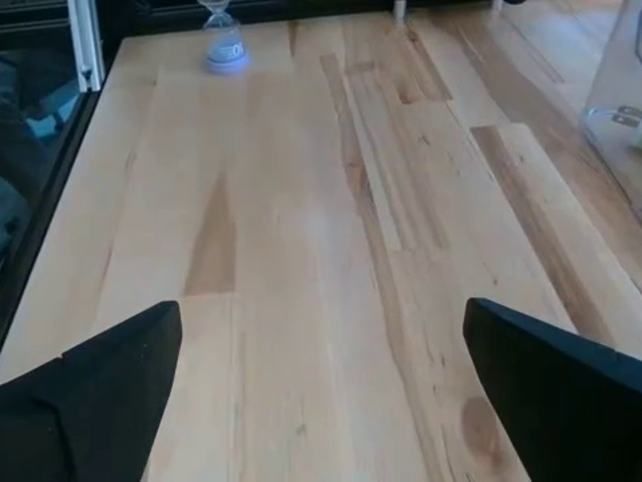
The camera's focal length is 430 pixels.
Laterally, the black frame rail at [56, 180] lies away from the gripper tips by 8in left.
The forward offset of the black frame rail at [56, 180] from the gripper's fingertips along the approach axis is 9in.
